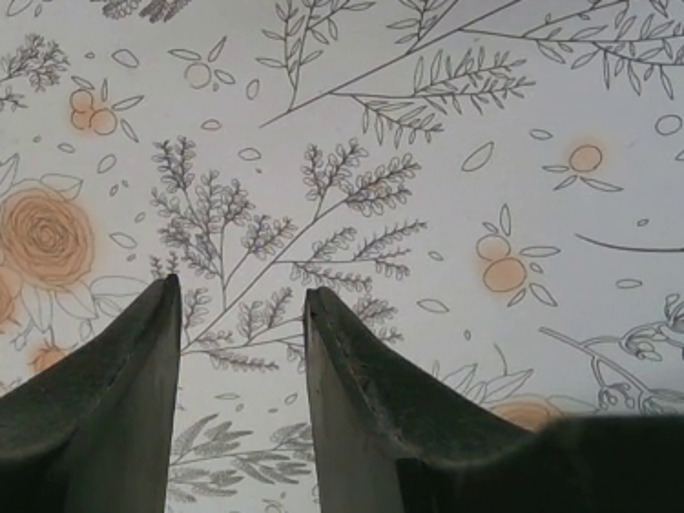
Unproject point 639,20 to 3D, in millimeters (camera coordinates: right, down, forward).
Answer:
(78, -62, 195)

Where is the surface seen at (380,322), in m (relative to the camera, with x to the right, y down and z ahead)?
(0.012, 0.021, 0.244)

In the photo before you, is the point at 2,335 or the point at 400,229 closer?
the point at 400,229

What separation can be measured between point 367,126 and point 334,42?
27 mm

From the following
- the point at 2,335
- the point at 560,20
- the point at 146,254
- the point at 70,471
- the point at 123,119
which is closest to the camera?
the point at 70,471

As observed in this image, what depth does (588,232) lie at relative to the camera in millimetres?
222

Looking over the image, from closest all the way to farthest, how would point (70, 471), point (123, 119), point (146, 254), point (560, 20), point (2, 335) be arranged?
point (70, 471)
point (560, 20)
point (123, 119)
point (146, 254)
point (2, 335)

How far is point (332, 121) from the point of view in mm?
216

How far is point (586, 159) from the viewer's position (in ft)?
0.698

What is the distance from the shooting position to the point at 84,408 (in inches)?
3.16

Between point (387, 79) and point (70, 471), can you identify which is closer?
point (70, 471)

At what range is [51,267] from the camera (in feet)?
0.824

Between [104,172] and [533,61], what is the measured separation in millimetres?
138

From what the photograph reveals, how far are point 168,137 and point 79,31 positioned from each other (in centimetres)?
4.3

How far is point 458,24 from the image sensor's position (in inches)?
7.90

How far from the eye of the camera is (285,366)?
256mm

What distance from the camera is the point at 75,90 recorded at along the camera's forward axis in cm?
22.1

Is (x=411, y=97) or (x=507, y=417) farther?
(x=507, y=417)

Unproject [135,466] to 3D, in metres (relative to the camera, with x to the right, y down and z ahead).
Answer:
(-0.026, 0.027, 0.091)

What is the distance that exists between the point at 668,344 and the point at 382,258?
0.090 m

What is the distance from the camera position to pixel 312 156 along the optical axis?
8.73 inches

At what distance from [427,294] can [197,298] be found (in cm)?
7.8

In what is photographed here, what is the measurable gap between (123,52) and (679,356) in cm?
19.6
